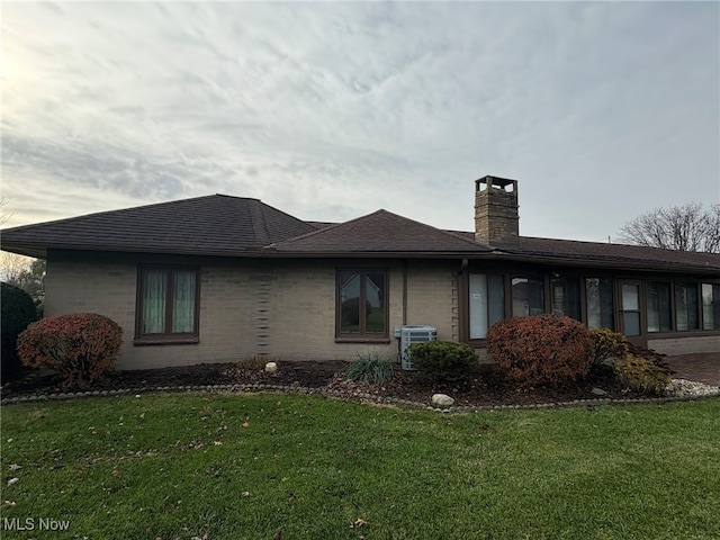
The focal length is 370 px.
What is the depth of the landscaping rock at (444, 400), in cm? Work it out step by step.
Opposite edges: (431, 399), (454, 400)
Actual size: about 37.5 cm
Size in pixels = sqrt((454 - 431)^2 + (400 - 399)^2) = 23 px
Distance = focal length * actual size / size in pixels = 370 * 37.5 / 23 = 603.3 cm
